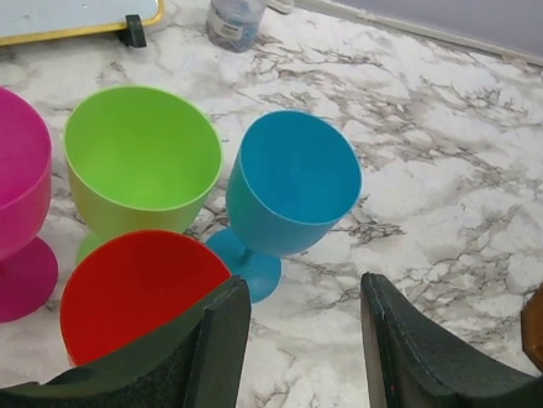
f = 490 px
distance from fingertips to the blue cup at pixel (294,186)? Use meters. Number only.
0.225
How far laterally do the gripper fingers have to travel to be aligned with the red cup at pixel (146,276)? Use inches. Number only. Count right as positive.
-3.6
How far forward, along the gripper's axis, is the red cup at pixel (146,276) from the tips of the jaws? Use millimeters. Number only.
66
